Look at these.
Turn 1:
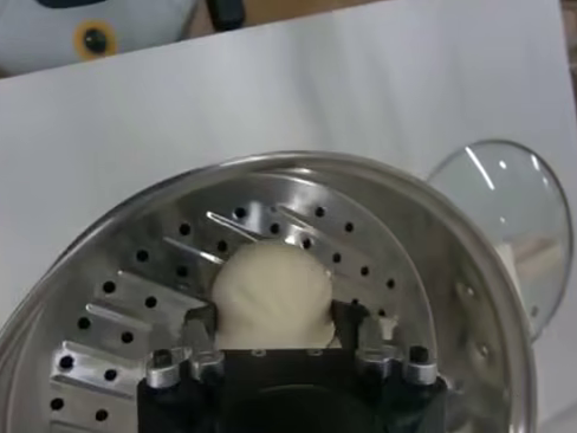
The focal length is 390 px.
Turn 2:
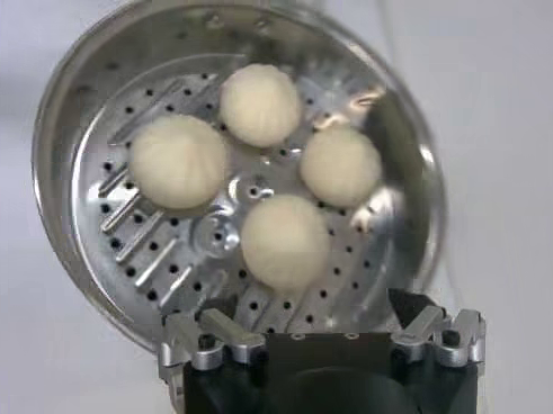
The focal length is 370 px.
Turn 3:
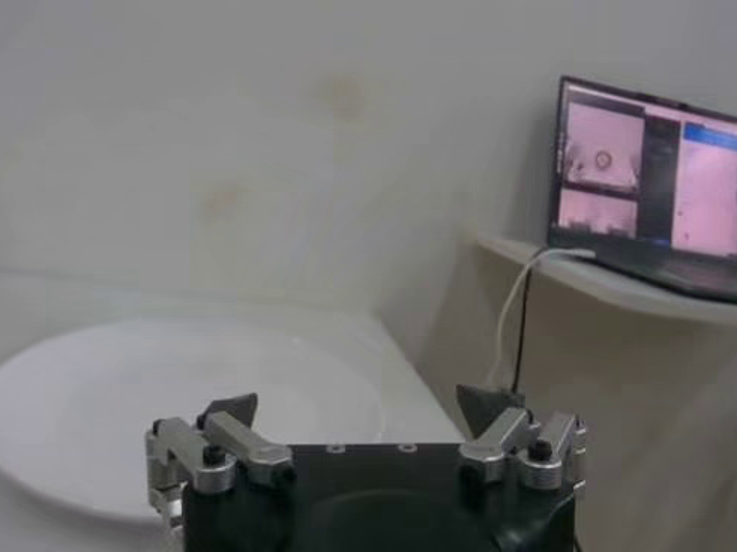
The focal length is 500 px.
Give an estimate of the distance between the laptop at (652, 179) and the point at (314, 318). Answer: 55.7 cm
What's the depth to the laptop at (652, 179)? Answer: 78.3 cm
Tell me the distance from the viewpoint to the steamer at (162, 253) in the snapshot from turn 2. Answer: 28.9 cm
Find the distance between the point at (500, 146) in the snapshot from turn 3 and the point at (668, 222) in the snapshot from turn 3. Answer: 28.2 cm
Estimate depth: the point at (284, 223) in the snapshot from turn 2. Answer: 27.0 cm
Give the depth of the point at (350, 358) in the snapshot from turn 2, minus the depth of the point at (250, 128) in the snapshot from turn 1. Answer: -24.6 cm
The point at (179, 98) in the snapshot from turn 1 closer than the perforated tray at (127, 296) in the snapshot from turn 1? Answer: No
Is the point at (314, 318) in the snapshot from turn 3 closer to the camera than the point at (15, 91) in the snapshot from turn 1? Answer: No
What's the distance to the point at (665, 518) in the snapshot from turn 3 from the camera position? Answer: 99.8 cm
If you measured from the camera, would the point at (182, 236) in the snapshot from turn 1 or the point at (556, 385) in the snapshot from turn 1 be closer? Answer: The point at (182, 236) in the snapshot from turn 1
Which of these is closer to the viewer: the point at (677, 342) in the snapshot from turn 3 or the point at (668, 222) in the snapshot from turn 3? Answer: The point at (668, 222) in the snapshot from turn 3
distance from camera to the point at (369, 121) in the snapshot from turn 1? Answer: 44.9 cm
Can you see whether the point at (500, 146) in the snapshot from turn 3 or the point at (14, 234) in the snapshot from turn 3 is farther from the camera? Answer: The point at (500, 146) in the snapshot from turn 3
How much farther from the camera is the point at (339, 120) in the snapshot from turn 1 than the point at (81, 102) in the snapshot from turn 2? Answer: 15.3 cm
